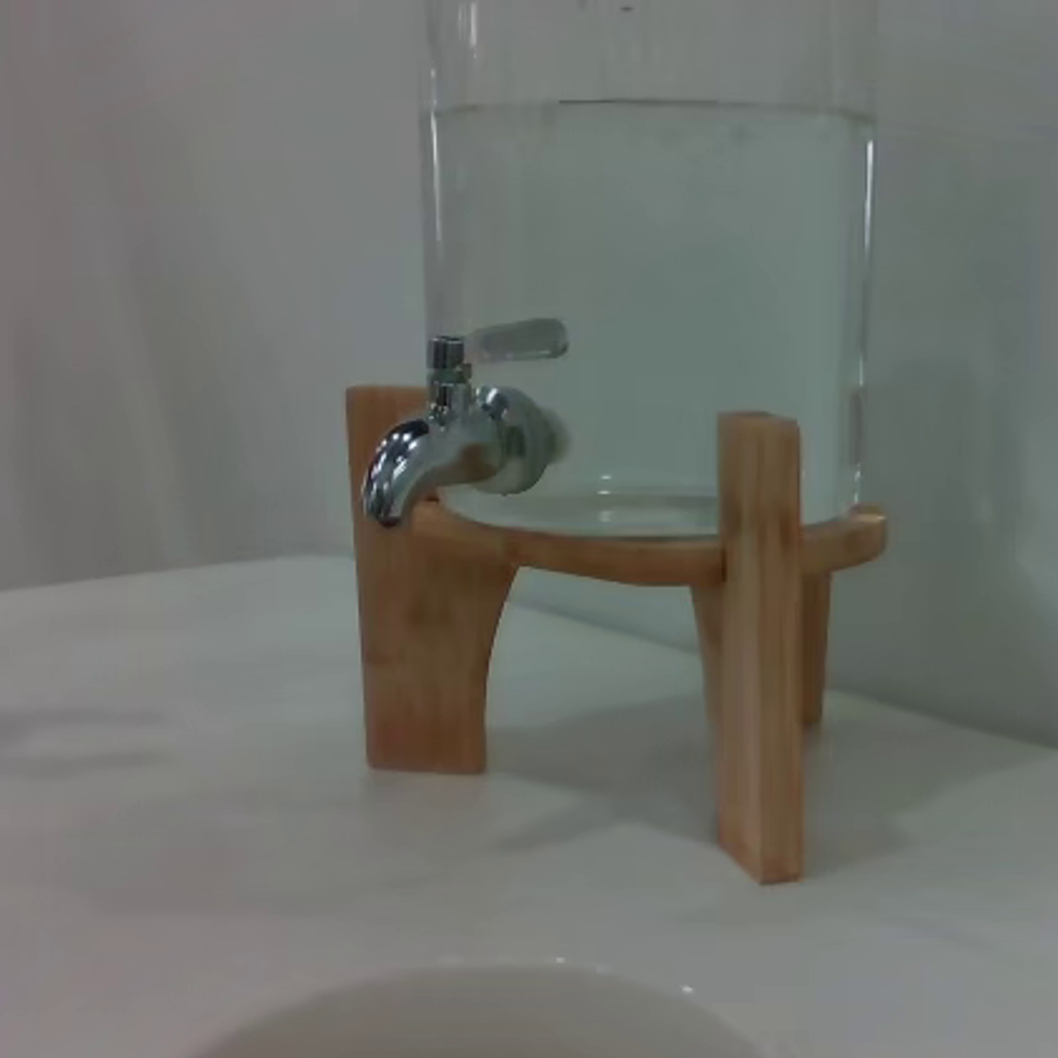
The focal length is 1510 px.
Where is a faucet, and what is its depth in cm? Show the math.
Position in the image: (487, 437)
Edges: (449, 337), (477, 487)
Size in pixels = sqrt((477 - 449)^2 + (487 - 337)^2) = 153 px
Actual size: about 4.6 cm
Depth = focal length * actual size / size in pixels = 1510 * 4.6 / 153 = 45.4 cm
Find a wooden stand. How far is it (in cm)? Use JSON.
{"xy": [437, 575], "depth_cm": 54.7}
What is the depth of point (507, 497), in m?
0.487
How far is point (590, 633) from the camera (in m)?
0.805
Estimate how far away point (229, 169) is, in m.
1.004
